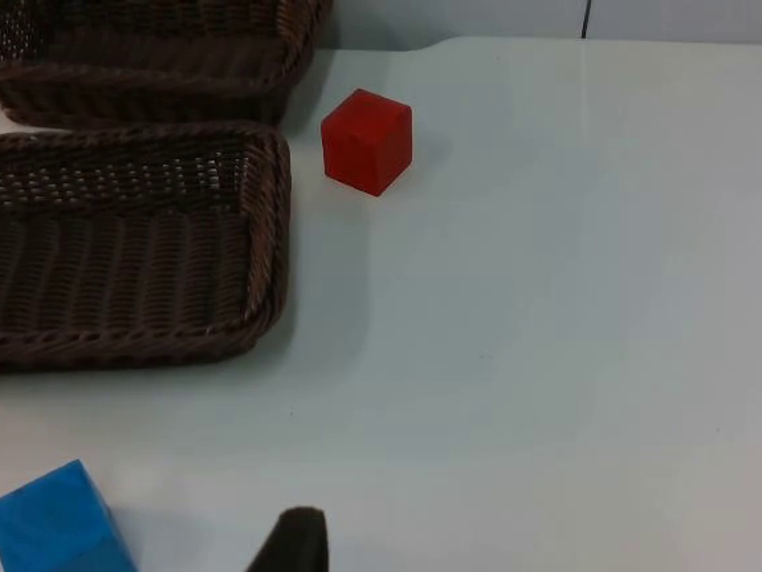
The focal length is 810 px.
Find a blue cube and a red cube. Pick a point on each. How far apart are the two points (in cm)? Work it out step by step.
Blue cube: pixel (58, 542), depth ≈ 37.4 cm
Red cube: pixel (367, 140), depth ≈ 55.9 cm
Difference in the image plane ≈ 27.2 cm
Depth difference = 55.9 − 37.4 = 18.5 cm
Total distance = √(difference in the image plane² + depth difference²) = √(27.2² + 18.5²) = 32.9 cm
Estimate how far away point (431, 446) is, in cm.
45.2
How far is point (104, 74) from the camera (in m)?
0.59
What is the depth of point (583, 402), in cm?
46.6
